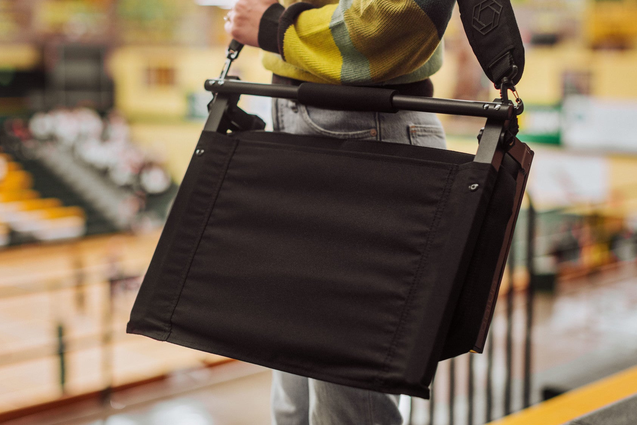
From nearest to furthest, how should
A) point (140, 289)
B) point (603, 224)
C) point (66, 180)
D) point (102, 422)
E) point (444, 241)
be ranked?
point (444, 241)
point (140, 289)
point (102, 422)
point (603, 224)
point (66, 180)

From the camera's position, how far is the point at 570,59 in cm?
1121

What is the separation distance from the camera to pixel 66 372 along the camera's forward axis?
4.49 metres

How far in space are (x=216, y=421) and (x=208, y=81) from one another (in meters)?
2.43

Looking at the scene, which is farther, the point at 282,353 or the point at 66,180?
the point at 66,180

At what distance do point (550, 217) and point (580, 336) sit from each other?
5988 mm

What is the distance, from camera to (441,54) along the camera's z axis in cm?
117

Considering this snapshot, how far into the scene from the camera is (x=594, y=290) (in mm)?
7124

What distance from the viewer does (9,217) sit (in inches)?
543

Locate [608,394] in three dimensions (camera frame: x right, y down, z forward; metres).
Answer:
(0.88, 0.55, 2.09)

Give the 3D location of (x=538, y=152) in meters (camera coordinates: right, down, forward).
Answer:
(3.67, -1.00, 11.48)

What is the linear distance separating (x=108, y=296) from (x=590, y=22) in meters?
9.06

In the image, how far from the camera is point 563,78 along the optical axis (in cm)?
1136

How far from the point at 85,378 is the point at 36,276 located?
5.91 m

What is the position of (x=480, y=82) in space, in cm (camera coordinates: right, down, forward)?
(282, -226, 1193)

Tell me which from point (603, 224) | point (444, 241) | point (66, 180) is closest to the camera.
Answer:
point (444, 241)

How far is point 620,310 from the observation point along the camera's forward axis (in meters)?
6.12

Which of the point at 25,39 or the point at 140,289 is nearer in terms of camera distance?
the point at 140,289

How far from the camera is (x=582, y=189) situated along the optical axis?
11.1 metres

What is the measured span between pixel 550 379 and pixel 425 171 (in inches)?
95.4

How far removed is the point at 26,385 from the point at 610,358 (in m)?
5.35

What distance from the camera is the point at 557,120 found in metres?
11.3
